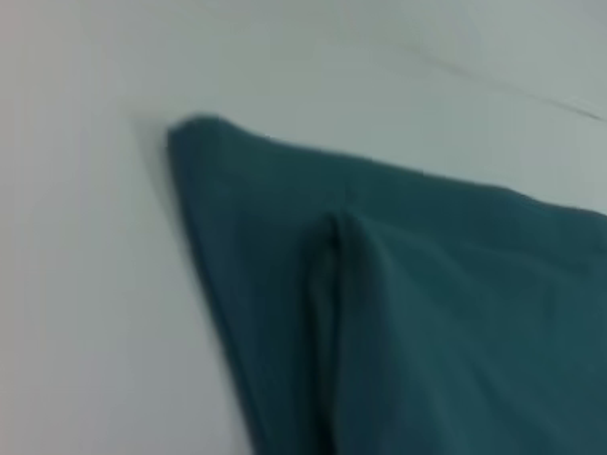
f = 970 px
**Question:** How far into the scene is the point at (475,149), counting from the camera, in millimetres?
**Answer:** I'd say 461 millimetres.

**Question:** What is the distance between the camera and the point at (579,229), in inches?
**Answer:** Its depth is about 18.3 inches.

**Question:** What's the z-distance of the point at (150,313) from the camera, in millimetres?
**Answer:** 278 millimetres or so.

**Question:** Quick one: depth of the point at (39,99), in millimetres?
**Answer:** I'd say 307 millimetres.

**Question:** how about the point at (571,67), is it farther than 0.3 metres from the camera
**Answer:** yes

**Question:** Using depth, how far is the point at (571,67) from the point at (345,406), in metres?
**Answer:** roughly 0.386 metres

